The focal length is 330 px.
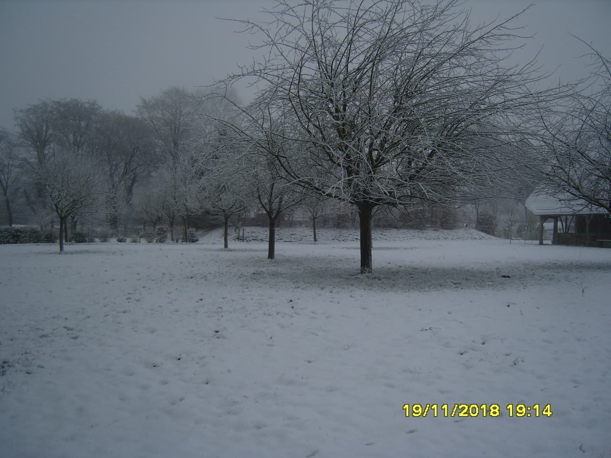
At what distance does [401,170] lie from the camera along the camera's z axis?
282 inches

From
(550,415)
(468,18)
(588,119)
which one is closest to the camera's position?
(550,415)

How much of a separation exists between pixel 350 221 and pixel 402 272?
20567mm

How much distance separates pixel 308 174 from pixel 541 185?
7737mm

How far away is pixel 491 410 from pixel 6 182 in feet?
119

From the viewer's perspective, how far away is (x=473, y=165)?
273 inches

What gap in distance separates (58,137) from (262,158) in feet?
95.0

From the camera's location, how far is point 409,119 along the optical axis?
6289mm

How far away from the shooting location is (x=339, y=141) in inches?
260

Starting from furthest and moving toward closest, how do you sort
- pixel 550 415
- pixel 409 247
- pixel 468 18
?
pixel 409 247 > pixel 468 18 > pixel 550 415

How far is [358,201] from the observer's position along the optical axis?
26.6ft

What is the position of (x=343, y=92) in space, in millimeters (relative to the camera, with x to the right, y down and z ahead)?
(850, -3013, 7199)

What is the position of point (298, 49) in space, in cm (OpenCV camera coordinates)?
(-14, -381, 692)

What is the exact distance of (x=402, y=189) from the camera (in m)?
7.12

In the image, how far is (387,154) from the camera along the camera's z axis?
710 centimetres

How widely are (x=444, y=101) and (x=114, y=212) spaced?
24.0 m

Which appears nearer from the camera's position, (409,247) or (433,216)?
(409,247)

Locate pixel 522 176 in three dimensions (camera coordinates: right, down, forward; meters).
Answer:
(5.54, -1.35, 8.34)

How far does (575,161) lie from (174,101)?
31468mm

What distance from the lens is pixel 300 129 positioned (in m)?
7.80

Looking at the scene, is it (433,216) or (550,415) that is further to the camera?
(433,216)

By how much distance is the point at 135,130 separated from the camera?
31.2 metres

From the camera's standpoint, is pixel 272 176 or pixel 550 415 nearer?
pixel 550 415
